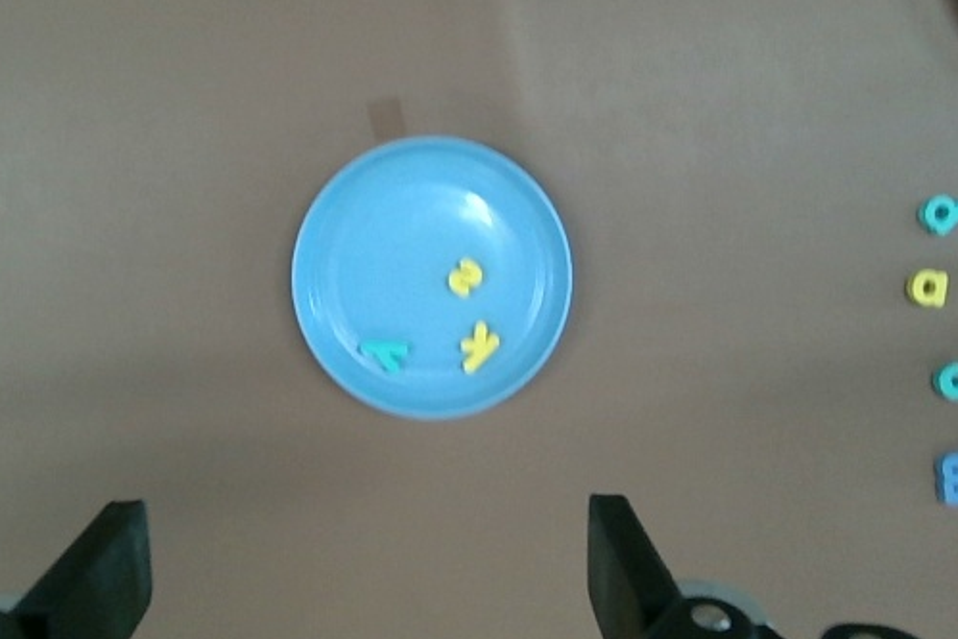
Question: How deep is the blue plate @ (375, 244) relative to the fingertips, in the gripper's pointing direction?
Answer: 37.9 centimetres

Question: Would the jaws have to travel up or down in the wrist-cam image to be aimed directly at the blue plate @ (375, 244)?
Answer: Up

